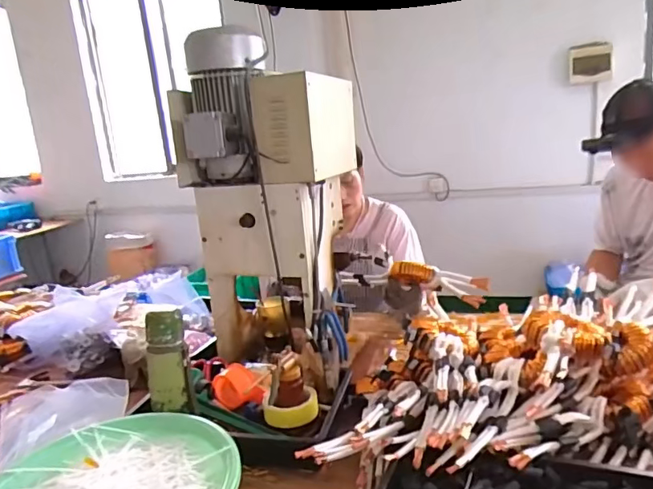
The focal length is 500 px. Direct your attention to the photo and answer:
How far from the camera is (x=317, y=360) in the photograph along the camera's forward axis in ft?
3.057

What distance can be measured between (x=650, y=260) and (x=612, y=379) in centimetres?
77.7

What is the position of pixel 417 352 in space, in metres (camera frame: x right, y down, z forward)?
(0.162, 0.192, 0.883)

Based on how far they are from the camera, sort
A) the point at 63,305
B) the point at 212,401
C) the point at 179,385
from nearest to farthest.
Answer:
the point at 179,385 → the point at 212,401 → the point at 63,305

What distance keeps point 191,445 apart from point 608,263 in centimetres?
136.0

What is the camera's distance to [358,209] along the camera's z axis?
1.580 metres

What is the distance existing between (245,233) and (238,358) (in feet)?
1.033

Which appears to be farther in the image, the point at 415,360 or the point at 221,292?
the point at 221,292

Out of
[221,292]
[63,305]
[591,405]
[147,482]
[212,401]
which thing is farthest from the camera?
[63,305]

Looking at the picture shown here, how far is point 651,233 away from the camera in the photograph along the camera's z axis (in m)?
1.381

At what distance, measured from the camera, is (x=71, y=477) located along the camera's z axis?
665 mm

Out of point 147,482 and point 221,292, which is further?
point 221,292

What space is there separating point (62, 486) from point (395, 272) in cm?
78.5

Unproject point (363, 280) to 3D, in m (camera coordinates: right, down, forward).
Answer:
(0.099, 0.097, 1.320)

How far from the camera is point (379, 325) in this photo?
1.312 m

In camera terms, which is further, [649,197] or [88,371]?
[649,197]

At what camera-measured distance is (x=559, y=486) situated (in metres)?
0.645

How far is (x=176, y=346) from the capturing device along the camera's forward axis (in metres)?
0.832

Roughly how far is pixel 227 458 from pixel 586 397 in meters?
0.546

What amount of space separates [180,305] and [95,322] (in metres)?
0.219

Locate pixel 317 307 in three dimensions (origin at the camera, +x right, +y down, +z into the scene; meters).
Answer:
(-0.019, 0.130, 1.028)

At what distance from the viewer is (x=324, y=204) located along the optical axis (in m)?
1.053

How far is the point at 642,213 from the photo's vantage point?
1.392 metres
